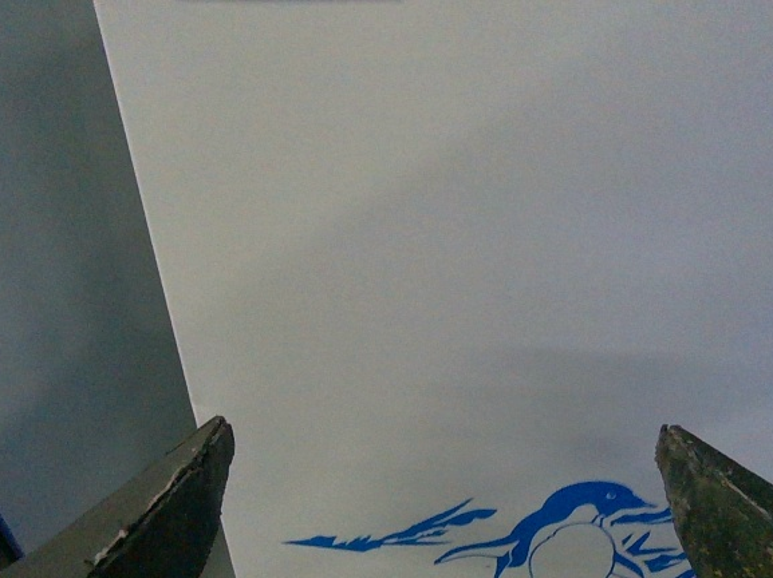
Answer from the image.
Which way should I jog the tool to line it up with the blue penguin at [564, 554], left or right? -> Right
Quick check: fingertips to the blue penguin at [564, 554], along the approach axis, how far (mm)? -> Around 84 mm
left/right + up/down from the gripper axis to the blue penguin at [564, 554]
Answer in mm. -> Right 70 mm; down 146 mm
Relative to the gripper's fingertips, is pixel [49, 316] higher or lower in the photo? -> Higher
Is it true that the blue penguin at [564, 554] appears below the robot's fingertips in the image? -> Yes
